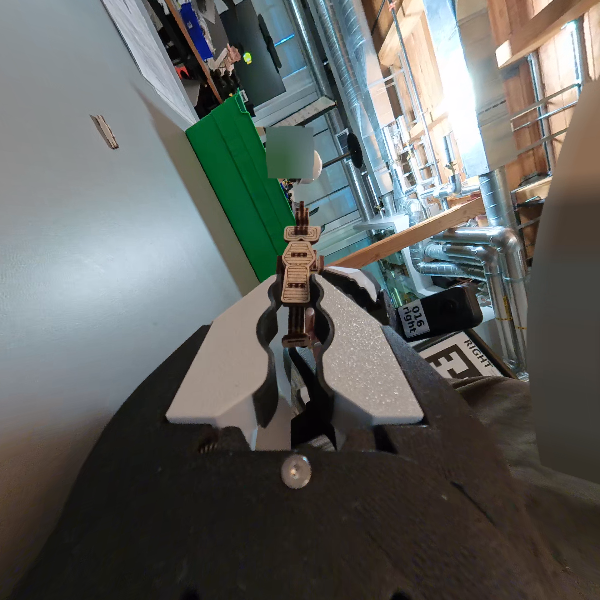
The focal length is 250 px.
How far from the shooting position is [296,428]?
417 millimetres

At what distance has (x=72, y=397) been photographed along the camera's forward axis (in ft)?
0.279

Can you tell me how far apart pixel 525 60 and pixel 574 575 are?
150.91 inches

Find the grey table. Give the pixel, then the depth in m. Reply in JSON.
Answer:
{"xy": [64, 227], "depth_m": 0.110}

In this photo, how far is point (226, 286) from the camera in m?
0.275

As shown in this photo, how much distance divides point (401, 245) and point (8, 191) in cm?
316.2

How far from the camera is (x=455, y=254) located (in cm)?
298.8

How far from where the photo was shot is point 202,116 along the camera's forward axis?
9.149 feet

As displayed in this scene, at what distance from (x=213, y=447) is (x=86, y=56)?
11.65 inches

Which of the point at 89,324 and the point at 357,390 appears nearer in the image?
the point at 357,390

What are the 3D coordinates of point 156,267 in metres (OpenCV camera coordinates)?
(-0.093, -0.021, 0.163)

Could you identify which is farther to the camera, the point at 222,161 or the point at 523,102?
the point at 523,102

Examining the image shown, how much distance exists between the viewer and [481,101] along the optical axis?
210.2 cm

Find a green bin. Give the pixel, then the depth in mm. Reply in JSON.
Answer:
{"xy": [240, 182], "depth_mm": 402}

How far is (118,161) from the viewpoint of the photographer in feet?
0.571

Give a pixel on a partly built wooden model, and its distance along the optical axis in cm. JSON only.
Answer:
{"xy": [298, 256], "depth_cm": 14.9}

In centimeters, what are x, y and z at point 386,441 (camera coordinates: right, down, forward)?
(2.1, 3.4, 6.1)

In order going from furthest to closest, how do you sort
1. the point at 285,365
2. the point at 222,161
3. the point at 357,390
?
the point at 222,161
the point at 285,365
the point at 357,390

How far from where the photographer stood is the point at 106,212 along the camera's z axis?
0.140 m

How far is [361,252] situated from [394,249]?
381mm
